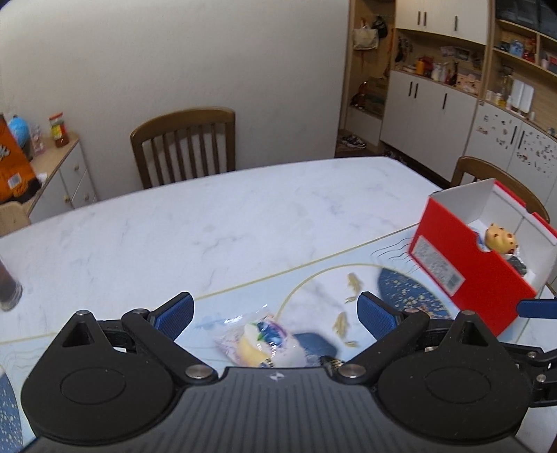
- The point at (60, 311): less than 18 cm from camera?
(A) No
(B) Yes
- A
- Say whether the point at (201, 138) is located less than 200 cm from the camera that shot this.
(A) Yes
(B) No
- A
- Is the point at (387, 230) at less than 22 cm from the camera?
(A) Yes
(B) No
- B
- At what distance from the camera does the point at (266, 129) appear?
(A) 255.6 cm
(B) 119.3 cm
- B
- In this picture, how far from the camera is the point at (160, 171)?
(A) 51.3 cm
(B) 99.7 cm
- B
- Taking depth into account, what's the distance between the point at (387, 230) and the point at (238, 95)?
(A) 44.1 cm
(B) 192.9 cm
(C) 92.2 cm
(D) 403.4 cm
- C
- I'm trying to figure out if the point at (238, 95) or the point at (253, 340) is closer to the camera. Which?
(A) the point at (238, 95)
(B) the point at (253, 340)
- B
